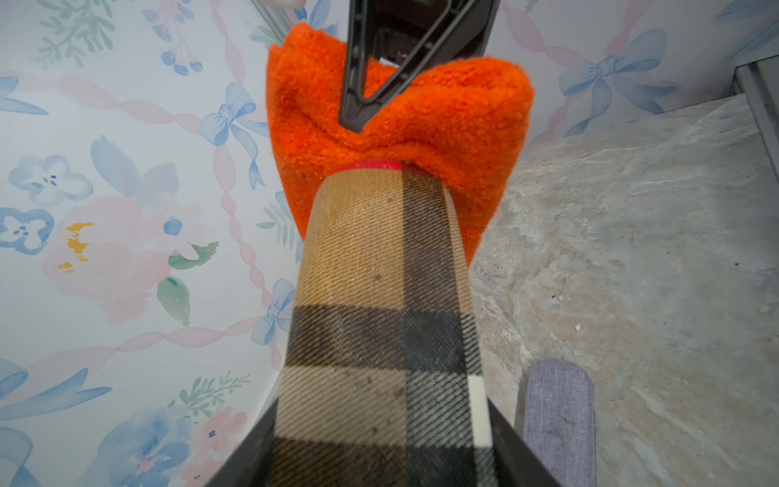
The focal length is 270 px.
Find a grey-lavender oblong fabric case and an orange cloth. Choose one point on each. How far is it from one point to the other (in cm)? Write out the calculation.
Grey-lavender oblong fabric case: at (559, 422), depth ≈ 27.8 cm
Orange cloth: at (422, 127), depth ≈ 10.5 cm
Difference across the image ≈ 26.6 cm
Depth difference = 27.8 - 10.5 = 17.3 cm
Distance = sqrt(difference across the image^2 + depth difference^2) = sqrt(26.6^2 + 17.3^2) = 31.7 cm
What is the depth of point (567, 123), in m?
0.58
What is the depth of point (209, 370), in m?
0.53
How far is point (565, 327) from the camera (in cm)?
35.4
